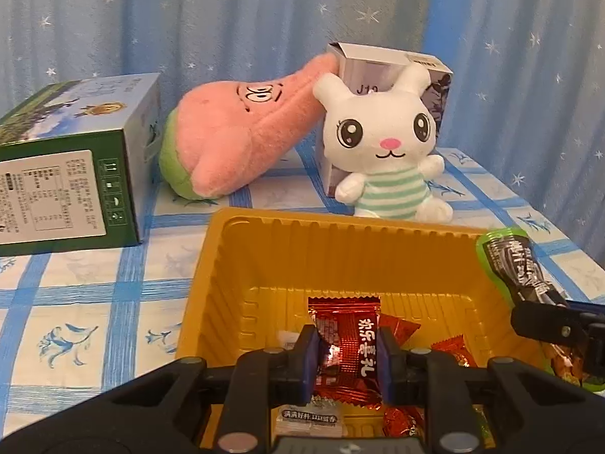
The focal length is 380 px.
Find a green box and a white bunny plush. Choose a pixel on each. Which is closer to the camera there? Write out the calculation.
Green box: at (59, 177), depth ≈ 27.6 cm
White bunny plush: at (379, 136), depth ≈ 36.3 cm
Compare the depths: 27.6 < 36.3
Answer: green box
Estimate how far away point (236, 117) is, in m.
0.39
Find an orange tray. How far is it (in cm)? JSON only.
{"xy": [261, 266], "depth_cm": 31.9}
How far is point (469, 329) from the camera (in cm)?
33.1
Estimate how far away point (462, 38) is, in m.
0.60
